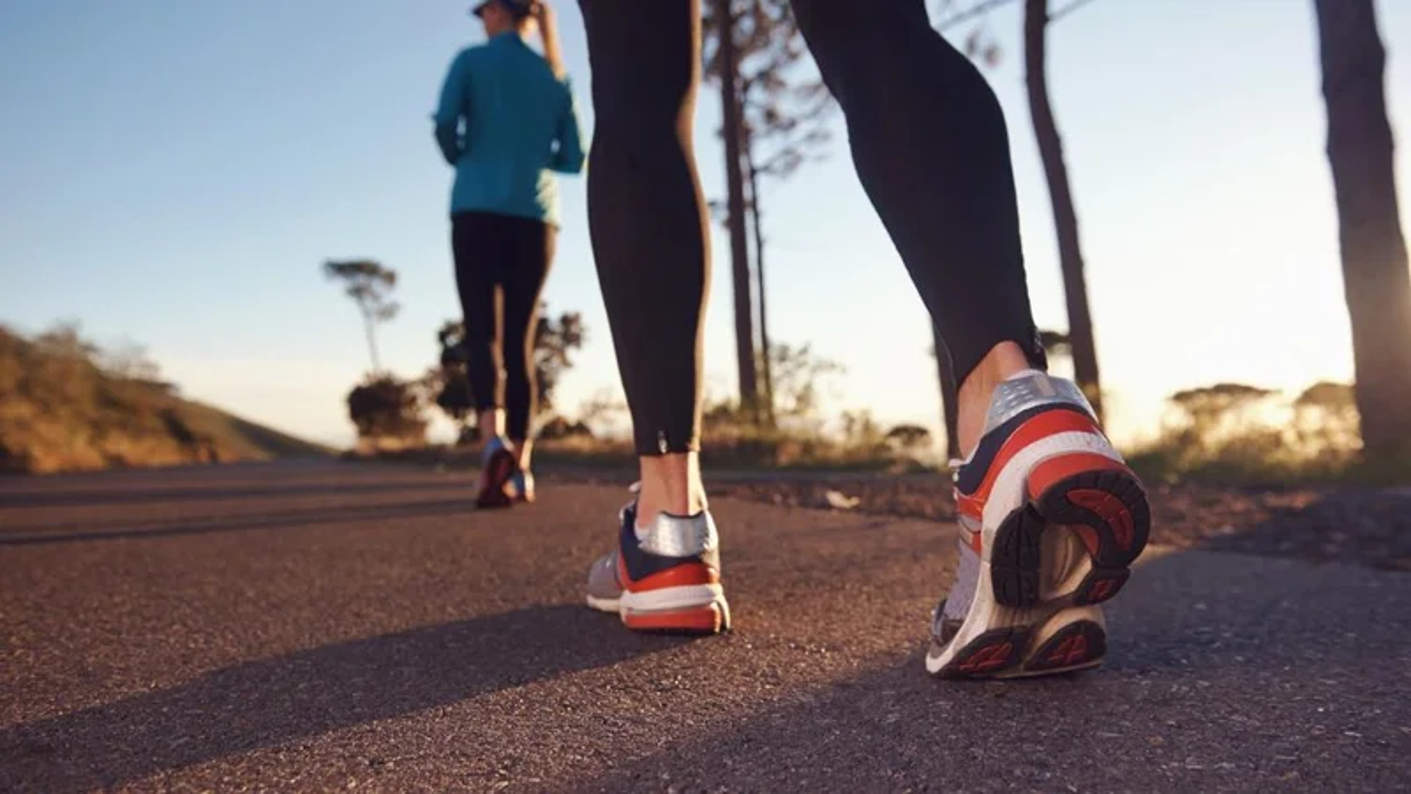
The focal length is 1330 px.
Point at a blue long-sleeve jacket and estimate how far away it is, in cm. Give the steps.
Position in the image: (508, 129)
Edges: (492, 39), (522, 216)
Span in the image = √((522 − 492)² + (216 − 39)²) = 180 px
Actual span ≈ 58.5 cm
Depth = focal length × actual span ÷ span in the image = 1330 × 58.5 ÷ 180 = 432.2 cm
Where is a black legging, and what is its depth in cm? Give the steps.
Position in the image: (501, 307)
Edges: (498, 216), (512, 438)
Span in the image = √((512 − 498)² + (438 − 216)²) = 222 px
Actual span ≈ 73.7 cm
Depth = focal length × actual span ÷ span in the image = 1330 × 73.7 ÷ 222 = 441.5 cm
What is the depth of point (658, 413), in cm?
208.0
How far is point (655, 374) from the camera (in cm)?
209.4
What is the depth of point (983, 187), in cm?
185.1
